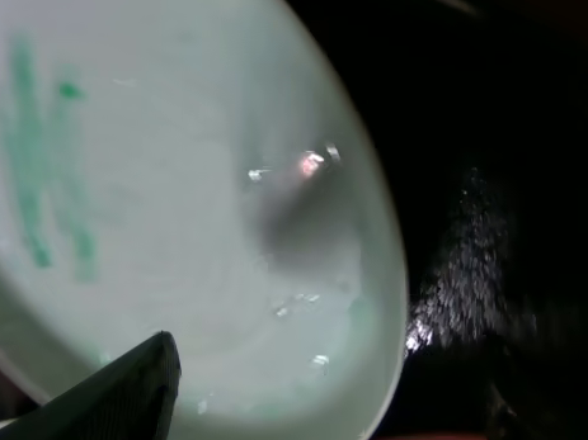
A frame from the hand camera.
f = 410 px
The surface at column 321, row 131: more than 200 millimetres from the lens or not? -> No.
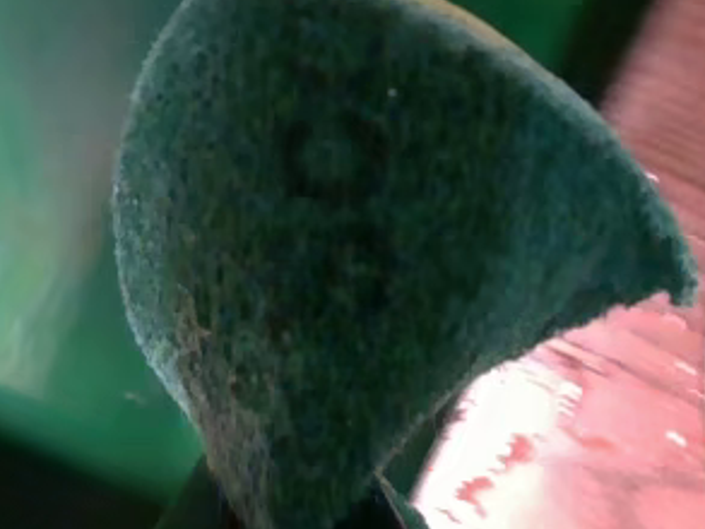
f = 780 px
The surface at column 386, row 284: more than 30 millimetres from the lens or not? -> Yes.
